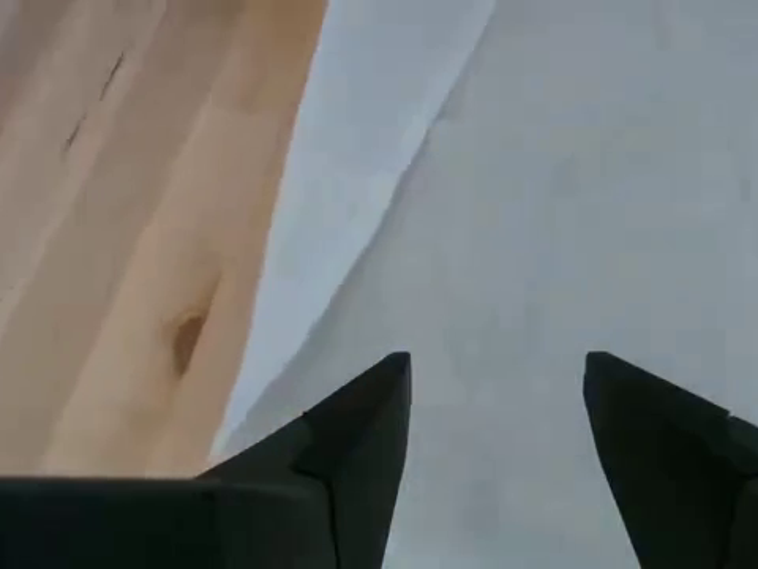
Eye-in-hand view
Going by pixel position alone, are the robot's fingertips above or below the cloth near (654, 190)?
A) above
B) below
B
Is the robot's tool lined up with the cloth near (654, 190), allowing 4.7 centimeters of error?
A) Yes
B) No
B
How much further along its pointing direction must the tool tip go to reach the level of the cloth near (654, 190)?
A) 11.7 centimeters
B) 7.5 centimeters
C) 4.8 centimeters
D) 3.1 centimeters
A
